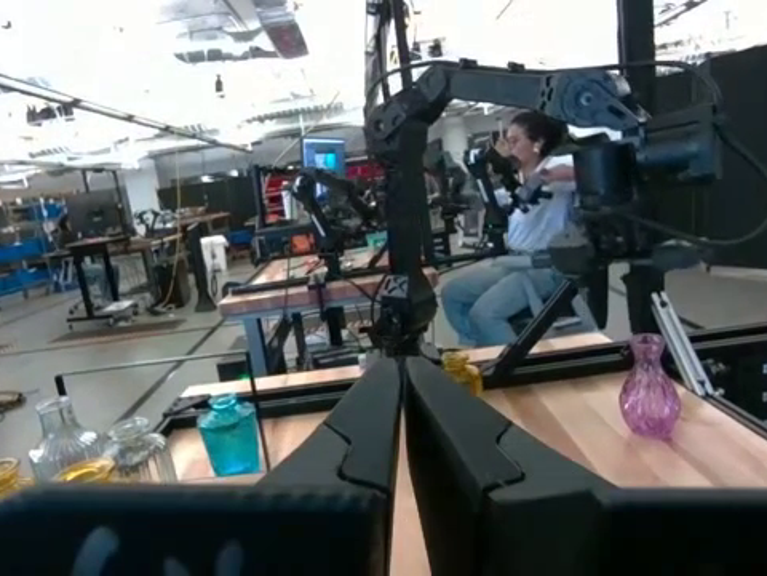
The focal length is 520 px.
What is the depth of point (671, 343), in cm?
70.0
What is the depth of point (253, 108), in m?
5.12
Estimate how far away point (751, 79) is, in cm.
364.0
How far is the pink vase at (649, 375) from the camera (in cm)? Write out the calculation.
Actual size ≈ 11.1 cm
Endpoints: (649, 335), (649, 436)
Size in the image = 436 - 335 = 101 px
Distance from the camera = focal length × actual size / size in the image = 520 × 11.1 / 101 = 57.1 cm
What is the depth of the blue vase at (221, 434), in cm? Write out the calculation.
Actual size ≈ 6.5 cm
Endpoints: (201, 437), (257, 431)
Size in the image = √((257 - 201)² + (437 - 431)²) = 56 px
Distance from the camera = focal length × actual size / size in the image = 520 × 6.5 / 56 = 60.4 cm
